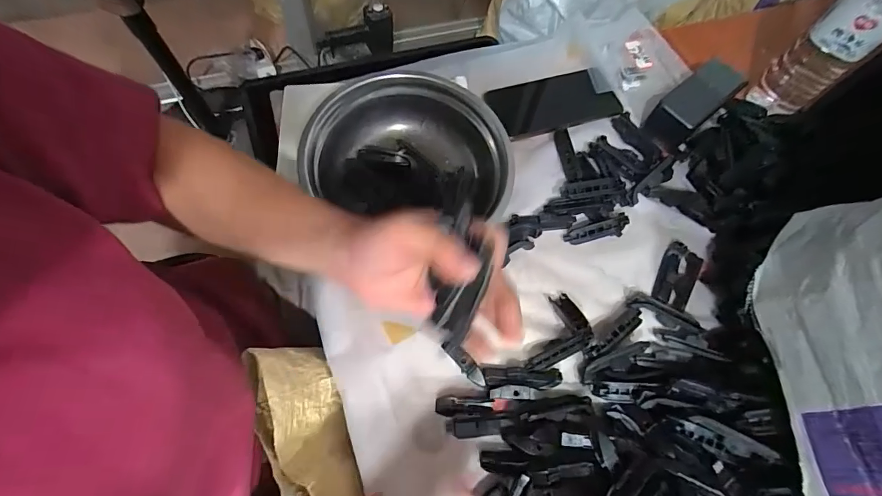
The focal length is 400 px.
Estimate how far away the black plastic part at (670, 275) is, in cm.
43.6
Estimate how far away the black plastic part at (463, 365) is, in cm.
37.3
